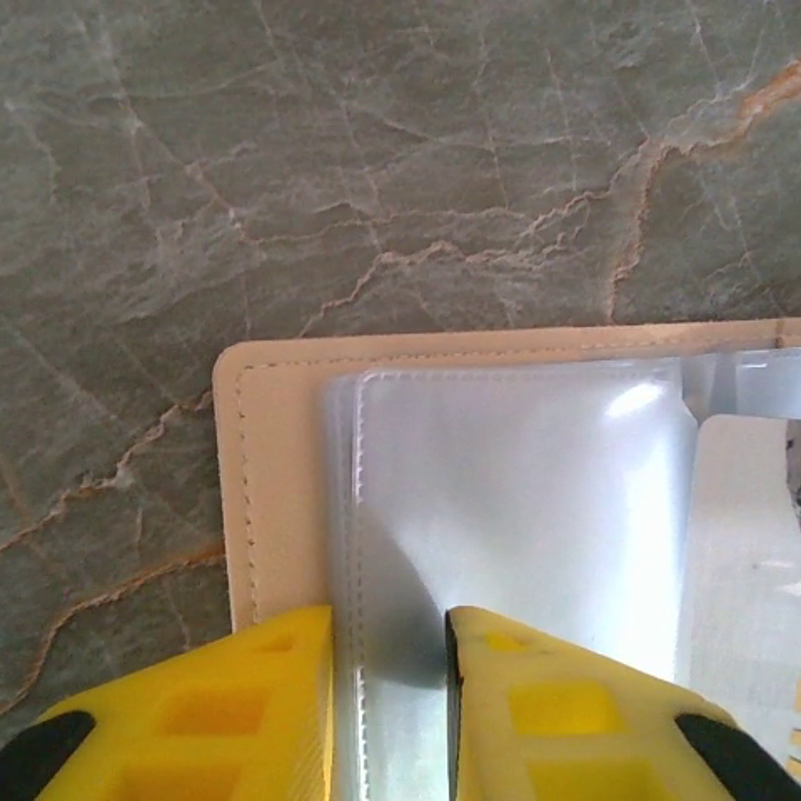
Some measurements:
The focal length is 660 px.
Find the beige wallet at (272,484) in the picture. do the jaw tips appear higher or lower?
lower

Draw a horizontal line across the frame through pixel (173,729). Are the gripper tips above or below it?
above

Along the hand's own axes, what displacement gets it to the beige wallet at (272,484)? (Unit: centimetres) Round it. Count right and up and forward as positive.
(-2, 2, 1)

